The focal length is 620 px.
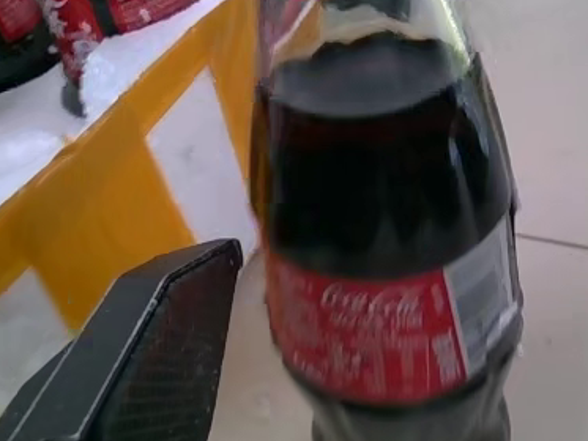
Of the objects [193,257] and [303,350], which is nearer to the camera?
[193,257]

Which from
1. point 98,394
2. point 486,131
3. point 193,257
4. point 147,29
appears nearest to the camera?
point 98,394

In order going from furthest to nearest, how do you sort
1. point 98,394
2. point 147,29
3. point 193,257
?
point 147,29 → point 193,257 → point 98,394

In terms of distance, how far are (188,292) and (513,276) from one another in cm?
8.8

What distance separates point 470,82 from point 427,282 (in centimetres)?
3.9

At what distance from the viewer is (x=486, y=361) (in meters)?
0.135

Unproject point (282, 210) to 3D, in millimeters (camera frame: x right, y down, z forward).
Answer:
(-2, -2, 120)

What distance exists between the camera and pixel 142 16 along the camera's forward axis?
21.5cm

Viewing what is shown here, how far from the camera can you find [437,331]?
124 mm

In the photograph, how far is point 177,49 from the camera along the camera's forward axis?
0.656ft

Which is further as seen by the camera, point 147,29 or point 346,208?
point 147,29

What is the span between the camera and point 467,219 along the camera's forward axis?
11.6cm

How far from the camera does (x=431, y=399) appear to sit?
0.133 meters

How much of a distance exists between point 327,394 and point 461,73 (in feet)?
0.247

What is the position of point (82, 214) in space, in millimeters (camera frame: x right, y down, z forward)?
(-56, -1, 172)

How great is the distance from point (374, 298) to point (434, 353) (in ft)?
0.064

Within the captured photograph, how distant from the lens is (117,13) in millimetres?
213

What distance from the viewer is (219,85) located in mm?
221

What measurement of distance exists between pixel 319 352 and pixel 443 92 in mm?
60

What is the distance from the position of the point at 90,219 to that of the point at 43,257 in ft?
0.056

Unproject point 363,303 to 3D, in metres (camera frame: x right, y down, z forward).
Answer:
(0.014, 0.016, 0.121)

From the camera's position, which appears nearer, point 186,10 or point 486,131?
point 486,131

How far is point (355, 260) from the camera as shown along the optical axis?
0.117 m
